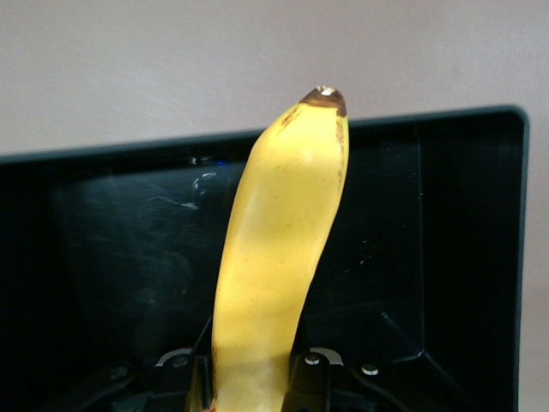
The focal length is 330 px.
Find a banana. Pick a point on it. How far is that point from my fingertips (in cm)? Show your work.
Where the fingertips would meet: pixel (256, 335), depth ≈ 16.4 cm
Banana: pixel (290, 186), depth ≈ 10.3 cm
Forward = object depth - fingertip depth = 10.3 - 16.4 = -6.1 cm
Right of the fingertips ≈ 1.4 cm
Down from the fingertips ≈ -6.9 cm
Straight-line distance = sqrt(forward^2 + right^2 + down^2) = sqrt((-6.1)^2 + 1.4^2 + (-6.9)^2) = 9.3 cm
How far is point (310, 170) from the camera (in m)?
0.103
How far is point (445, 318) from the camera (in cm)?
28.5
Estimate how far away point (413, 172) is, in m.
0.289
